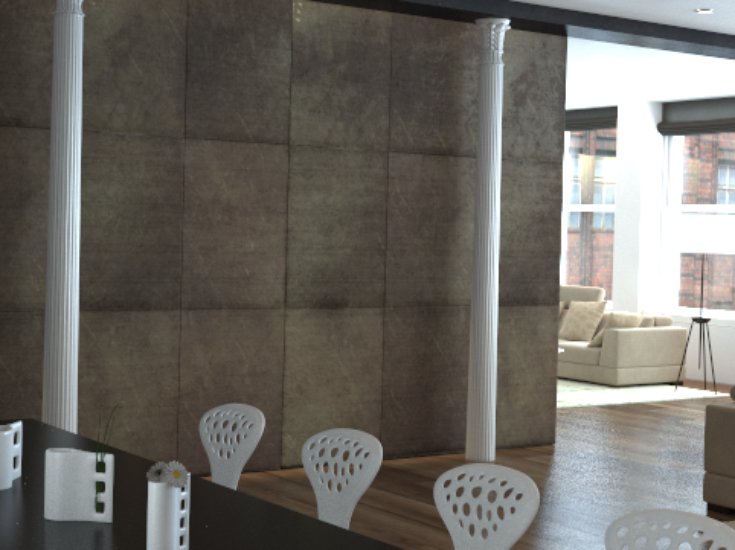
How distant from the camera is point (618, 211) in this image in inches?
598

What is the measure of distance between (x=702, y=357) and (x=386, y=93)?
679 centimetres

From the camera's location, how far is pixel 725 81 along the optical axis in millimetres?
12878

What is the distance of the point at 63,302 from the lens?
7159 millimetres

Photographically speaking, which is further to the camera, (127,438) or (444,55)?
(444,55)

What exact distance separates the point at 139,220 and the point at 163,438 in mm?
1280

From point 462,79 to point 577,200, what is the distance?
7.47 meters

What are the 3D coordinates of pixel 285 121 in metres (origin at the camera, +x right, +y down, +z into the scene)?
(-0.50, -0.94, 8.26)

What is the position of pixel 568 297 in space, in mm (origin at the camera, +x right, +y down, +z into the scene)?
(2182, 248, 14760)

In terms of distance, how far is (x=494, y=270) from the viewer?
8.87 metres

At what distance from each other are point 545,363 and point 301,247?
2208mm

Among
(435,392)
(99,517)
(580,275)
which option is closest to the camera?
(99,517)

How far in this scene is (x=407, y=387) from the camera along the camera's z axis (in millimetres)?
8887

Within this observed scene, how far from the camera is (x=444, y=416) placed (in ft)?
29.8

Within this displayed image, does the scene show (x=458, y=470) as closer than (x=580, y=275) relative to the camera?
Yes

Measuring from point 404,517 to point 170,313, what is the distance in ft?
6.14

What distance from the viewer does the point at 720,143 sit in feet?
47.5

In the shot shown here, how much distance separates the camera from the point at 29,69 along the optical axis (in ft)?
24.0

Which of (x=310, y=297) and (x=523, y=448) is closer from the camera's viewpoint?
(x=310, y=297)

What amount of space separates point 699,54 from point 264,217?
3.97 meters

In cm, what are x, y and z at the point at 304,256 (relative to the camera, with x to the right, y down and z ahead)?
(-39, -11, 838)

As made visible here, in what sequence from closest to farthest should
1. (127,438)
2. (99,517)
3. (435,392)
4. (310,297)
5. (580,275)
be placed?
(99,517) < (127,438) < (310,297) < (435,392) < (580,275)

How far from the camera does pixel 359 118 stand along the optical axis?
28.1ft
